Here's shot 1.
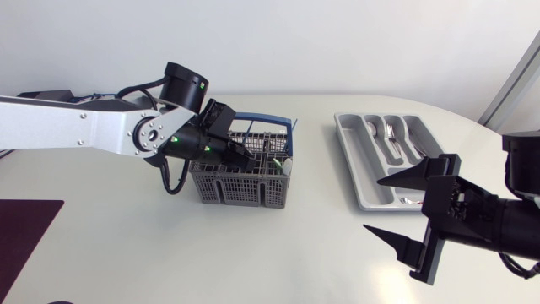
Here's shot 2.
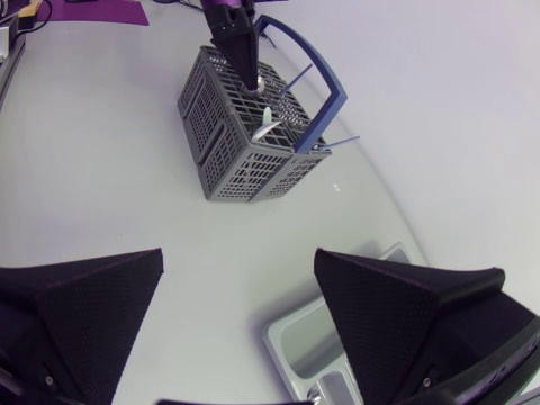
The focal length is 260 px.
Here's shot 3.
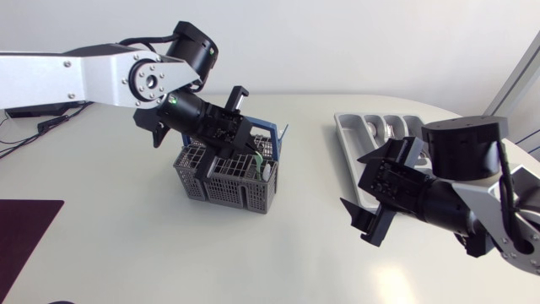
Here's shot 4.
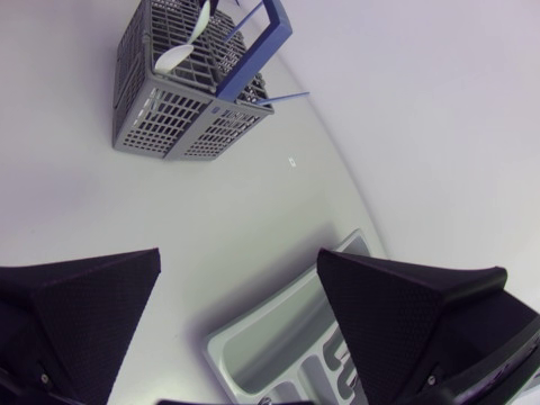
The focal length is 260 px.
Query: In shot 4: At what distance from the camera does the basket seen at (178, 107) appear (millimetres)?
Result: 212mm
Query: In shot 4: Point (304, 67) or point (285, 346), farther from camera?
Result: Point (304, 67)
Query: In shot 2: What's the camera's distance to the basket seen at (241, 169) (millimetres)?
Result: 291mm
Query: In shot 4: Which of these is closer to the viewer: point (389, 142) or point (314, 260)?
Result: Point (314, 260)
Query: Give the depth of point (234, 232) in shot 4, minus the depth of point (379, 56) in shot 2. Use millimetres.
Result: -333mm
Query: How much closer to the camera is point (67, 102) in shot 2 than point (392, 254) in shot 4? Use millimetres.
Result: 409mm
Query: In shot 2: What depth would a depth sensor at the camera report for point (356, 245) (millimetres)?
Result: 476mm
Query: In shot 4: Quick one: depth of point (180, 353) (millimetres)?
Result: 210mm
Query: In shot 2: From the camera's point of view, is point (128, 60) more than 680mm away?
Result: No
